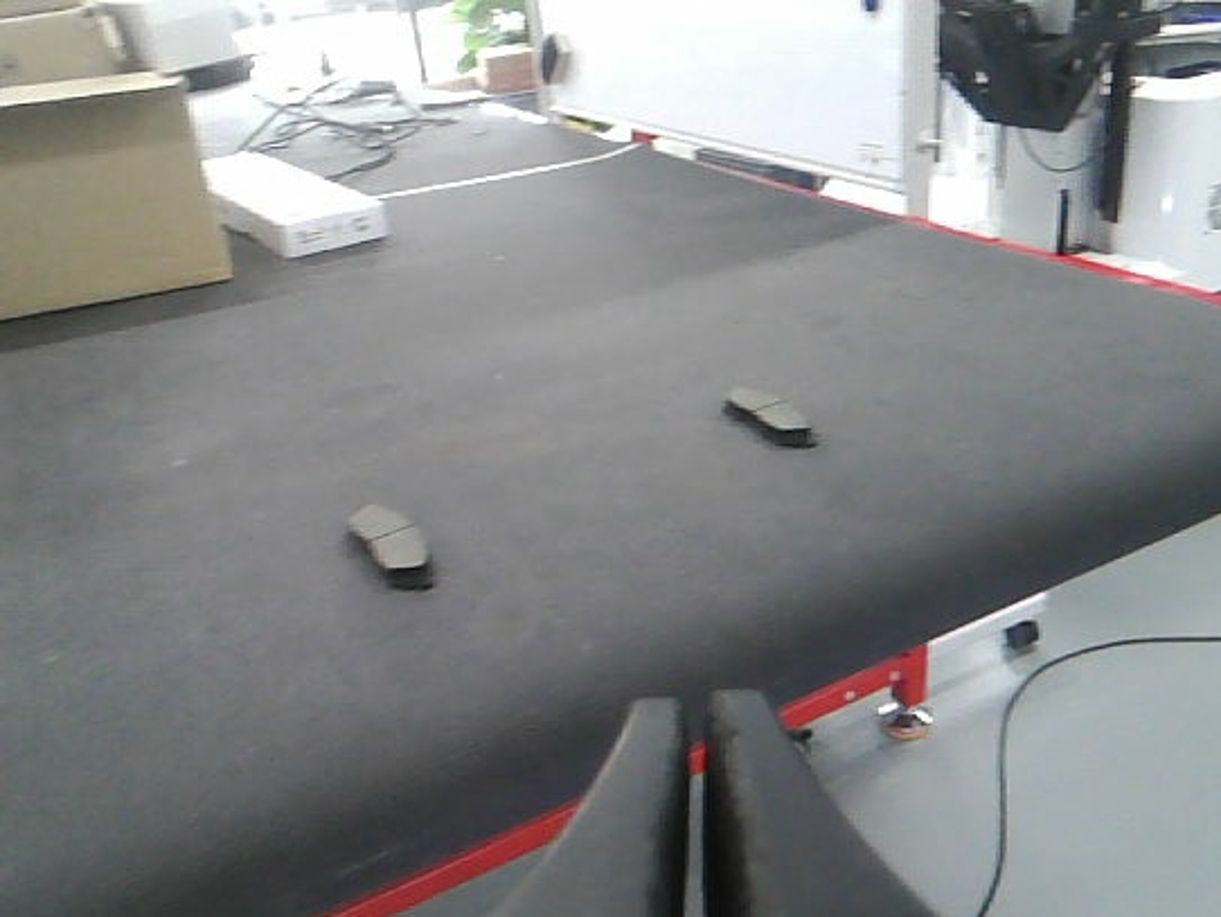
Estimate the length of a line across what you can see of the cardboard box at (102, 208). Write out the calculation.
Actual span: about 25.2 cm
Edges: (81, 80), (117, 298)
Span in the image = sqrt((117 - 81)^2 + (298 - 80)^2) = 221 px
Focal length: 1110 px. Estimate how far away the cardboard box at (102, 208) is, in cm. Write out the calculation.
Distance = focal length * actual span / span in the image = 1110 * 25.2 / 221 = 126.6 cm
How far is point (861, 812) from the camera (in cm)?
161.8
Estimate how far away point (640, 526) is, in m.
0.762
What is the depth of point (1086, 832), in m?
1.552
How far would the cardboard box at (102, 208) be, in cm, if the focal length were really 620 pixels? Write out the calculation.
Distance = focal length * actual span / span in the image = 620 * 25.2 / 221 = 70.7 cm
